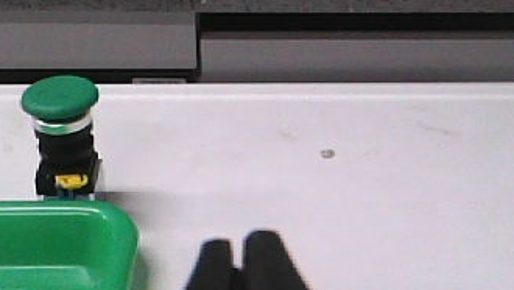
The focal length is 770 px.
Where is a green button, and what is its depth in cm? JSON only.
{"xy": [59, 97], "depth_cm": 38.3}
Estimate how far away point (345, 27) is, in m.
0.55
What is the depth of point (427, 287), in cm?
37.1
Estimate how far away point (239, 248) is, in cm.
35.8
